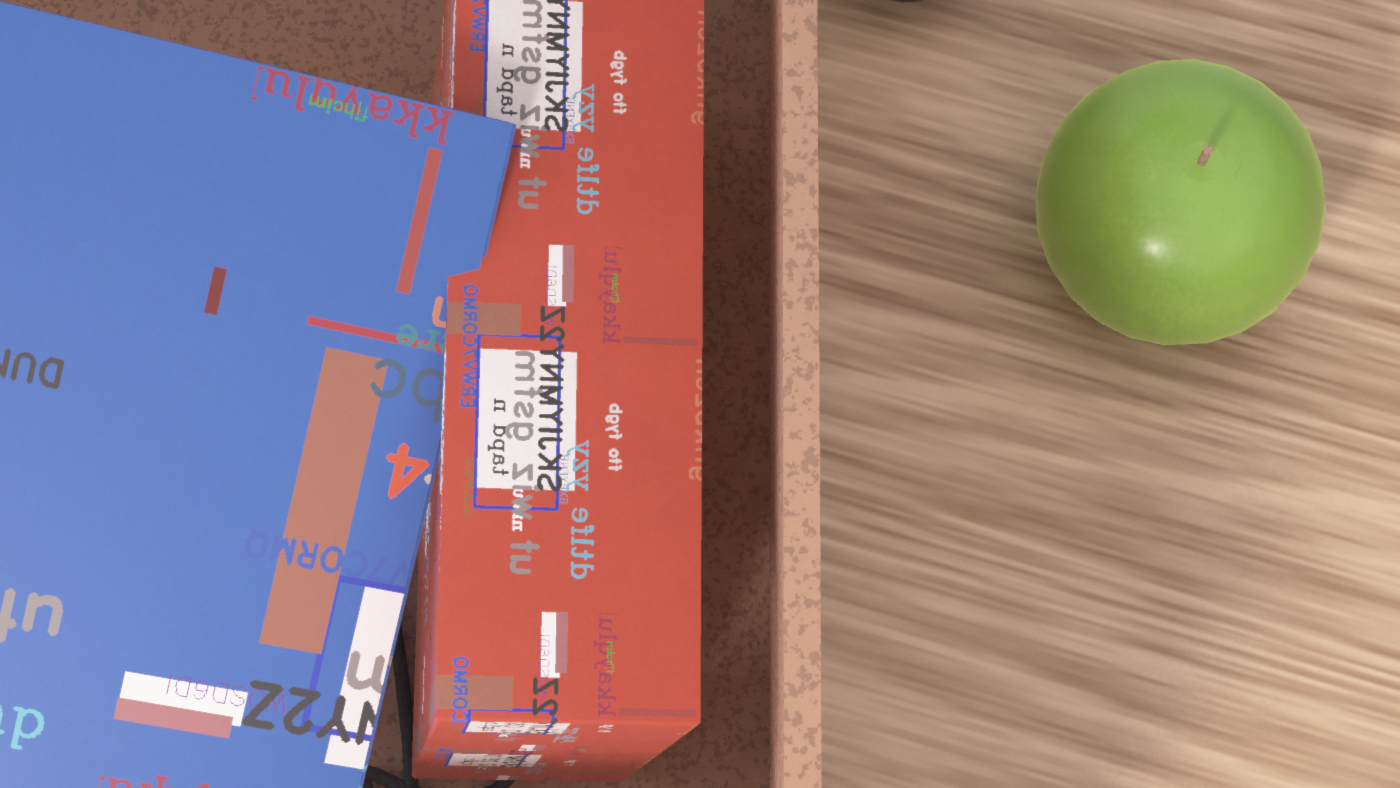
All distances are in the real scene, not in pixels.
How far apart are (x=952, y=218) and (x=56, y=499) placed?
0.303 m

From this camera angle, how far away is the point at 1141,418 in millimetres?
776

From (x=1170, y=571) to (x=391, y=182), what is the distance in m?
0.279

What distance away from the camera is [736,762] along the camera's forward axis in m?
0.752

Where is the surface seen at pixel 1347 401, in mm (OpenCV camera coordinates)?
(192, 2, 777)

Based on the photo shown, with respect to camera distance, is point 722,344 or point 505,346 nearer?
point 505,346

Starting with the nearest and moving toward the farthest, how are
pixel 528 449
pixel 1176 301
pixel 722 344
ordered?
pixel 528 449 → pixel 1176 301 → pixel 722 344

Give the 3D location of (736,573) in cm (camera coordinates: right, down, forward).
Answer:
(1.1, 5.2, 76.4)

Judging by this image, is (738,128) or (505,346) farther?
(738,128)

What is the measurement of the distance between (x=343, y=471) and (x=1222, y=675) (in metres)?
0.281

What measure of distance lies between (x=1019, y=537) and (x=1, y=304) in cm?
31.3

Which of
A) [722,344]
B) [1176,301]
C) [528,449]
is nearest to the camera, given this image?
[528,449]

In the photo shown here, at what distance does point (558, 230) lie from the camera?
62.3 centimetres

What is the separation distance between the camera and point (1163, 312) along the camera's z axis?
72.9 cm

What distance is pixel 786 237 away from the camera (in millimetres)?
561

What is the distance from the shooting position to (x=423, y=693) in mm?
674

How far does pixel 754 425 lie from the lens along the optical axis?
2.540 feet

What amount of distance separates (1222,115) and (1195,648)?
155 mm

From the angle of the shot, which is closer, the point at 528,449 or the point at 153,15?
the point at 528,449

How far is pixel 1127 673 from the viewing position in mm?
759

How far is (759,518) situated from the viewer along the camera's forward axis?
76.8 cm

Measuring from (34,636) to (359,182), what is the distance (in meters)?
0.129

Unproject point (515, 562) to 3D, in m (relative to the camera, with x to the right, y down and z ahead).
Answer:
(-0.042, 0.039, 0.604)
